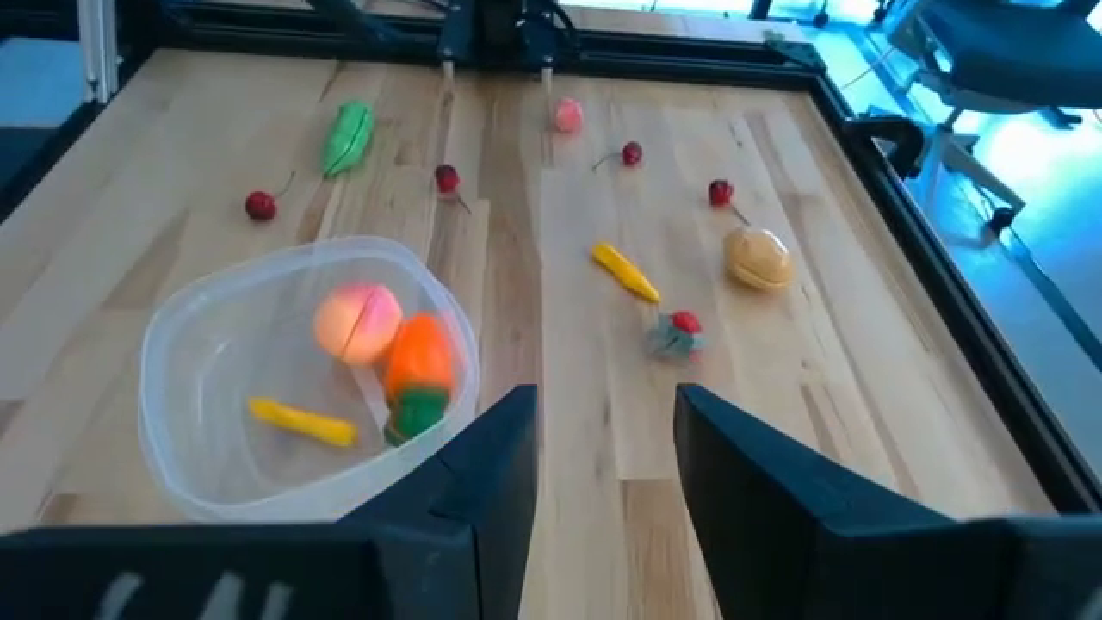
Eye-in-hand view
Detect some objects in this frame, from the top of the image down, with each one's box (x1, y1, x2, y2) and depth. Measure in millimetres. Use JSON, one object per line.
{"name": "black office chair", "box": [883, 0, 1102, 227], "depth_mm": 1581}
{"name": "pink toy", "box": [554, 98, 584, 133], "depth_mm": 547}
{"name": "green toy pea pod", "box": [322, 102, 374, 177], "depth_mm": 491}
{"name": "red toy cherry", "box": [434, 164, 470, 212], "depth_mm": 473}
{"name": "red toy cherry", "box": [708, 179, 734, 208], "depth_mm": 497}
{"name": "red toy cherry", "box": [245, 191, 277, 222], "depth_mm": 432}
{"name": "toy bread bun", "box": [723, 227, 794, 291], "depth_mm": 423}
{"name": "clear plastic container", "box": [139, 236, 479, 522], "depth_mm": 370}
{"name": "yellow toy", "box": [592, 243, 661, 303], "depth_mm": 438}
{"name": "pink orange toy peach", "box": [313, 284, 403, 365], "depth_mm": 331}
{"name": "red toy cherry", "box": [670, 310, 703, 334], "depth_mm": 379}
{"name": "orange toy carrot", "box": [384, 313, 455, 403], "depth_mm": 331}
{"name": "yellow toy", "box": [248, 398, 358, 448], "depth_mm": 326}

